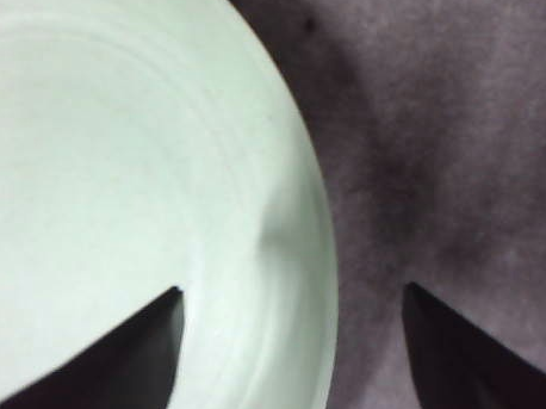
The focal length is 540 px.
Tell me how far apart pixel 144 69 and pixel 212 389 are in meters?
0.093

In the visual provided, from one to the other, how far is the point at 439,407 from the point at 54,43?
0.145m

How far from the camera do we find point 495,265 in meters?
0.134

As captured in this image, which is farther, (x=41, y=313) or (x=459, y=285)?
(x=41, y=313)

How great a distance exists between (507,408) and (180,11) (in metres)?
0.112

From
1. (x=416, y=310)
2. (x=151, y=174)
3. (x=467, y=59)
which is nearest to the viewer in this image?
(x=416, y=310)

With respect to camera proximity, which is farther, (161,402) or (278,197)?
(278,197)

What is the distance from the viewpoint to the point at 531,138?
0.427 ft

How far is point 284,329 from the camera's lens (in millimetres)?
140

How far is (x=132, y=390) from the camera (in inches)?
3.76

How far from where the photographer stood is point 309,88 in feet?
0.474

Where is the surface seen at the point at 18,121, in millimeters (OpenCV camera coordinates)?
(-79, -26, 169)

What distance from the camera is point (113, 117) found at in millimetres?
159

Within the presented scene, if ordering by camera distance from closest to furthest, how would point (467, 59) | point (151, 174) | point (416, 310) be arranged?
point (416, 310) < point (467, 59) < point (151, 174)

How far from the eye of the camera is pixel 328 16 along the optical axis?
14.2 centimetres

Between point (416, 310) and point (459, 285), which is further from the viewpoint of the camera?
point (459, 285)

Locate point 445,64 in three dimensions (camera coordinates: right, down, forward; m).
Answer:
(0.044, -0.036, 0.134)

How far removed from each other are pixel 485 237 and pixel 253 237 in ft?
0.197

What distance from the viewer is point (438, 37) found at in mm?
135

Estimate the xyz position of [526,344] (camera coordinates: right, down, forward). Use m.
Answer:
(0.062, 0.034, 0.133)

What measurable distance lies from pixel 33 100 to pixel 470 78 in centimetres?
12.8

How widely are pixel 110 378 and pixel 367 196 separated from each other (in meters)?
0.081

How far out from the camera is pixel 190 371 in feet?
0.515
